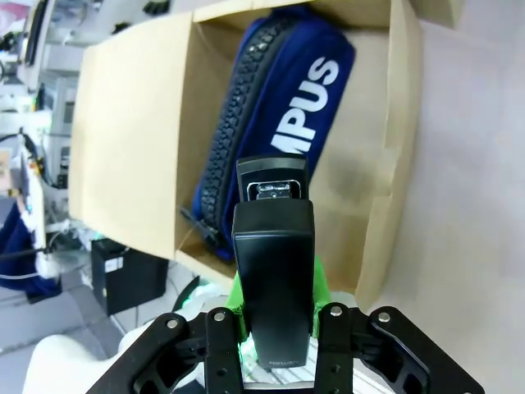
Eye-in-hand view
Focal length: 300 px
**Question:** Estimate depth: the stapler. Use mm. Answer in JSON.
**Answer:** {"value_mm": 97}

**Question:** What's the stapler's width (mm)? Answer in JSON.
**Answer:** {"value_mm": 26}

